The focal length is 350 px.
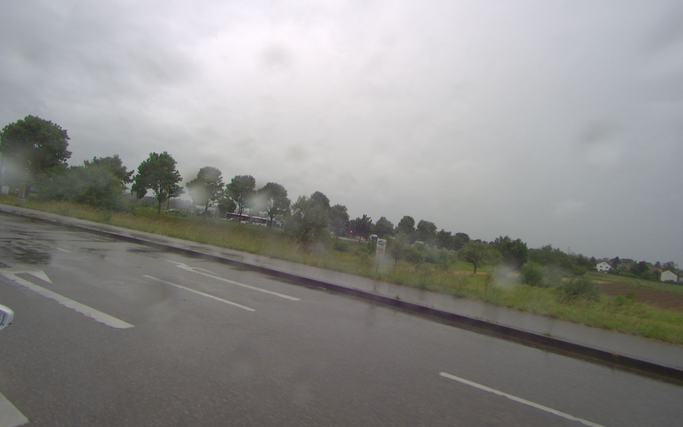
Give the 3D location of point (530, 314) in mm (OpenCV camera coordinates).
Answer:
(4378, 2061, 8214)

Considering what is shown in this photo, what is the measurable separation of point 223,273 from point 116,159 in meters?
52.1

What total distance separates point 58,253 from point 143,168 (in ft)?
178

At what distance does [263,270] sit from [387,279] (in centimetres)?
363

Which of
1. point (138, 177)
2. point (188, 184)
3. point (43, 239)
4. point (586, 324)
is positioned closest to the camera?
point (586, 324)

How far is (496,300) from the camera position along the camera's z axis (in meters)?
9.07

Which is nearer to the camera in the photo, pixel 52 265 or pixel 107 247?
pixel 52 265

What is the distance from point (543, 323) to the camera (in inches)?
303

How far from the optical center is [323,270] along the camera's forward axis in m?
11.2

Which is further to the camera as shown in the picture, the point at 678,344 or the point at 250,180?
the point at 250,180

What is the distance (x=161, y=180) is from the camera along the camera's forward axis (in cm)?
5592

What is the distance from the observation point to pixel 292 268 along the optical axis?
37.5 feet

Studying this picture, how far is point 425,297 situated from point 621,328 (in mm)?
4247

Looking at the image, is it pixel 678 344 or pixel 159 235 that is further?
pixel 159 235

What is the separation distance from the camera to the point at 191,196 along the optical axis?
65.4 m

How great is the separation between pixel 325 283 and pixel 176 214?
66.7 m

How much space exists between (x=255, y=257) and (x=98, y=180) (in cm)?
3727

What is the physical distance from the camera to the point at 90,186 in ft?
129

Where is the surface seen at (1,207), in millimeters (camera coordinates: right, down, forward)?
(-19044, -830, 19566)

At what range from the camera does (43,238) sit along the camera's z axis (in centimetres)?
1044

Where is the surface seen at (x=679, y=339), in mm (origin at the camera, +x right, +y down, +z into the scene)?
(7000, 2342, 7310)

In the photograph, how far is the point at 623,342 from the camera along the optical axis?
6798 millimetres

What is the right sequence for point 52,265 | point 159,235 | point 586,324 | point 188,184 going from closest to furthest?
point 52,265 → point 586,324 → point 159,235 → point 188,184
